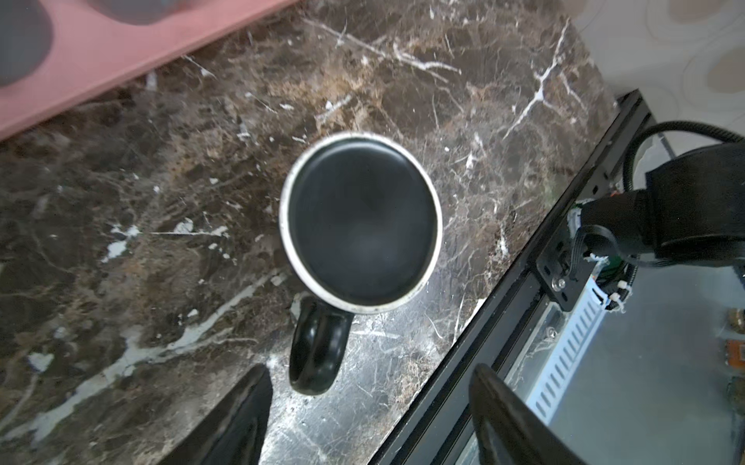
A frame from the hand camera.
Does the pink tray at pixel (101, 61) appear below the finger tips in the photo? No.
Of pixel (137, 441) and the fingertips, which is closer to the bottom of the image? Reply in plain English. Pixel (137, 441) is closer to the bottom edge than the fingertips.
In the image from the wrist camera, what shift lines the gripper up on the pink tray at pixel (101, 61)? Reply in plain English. The in-plane displacement between the gripper axis and the pink tray amounts to 6.7 inches to the left and 4.2 inches up.
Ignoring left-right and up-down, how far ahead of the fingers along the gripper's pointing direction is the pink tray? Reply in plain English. The approach depth from the fingertips to the pink tray is about 5.4 inches.
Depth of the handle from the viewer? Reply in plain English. Looking through the camera, the handle is about 4.7 inches away.
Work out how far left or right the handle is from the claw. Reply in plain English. The left/right gap between the gripper fingers and the handle measures 0.9 inches to the left.
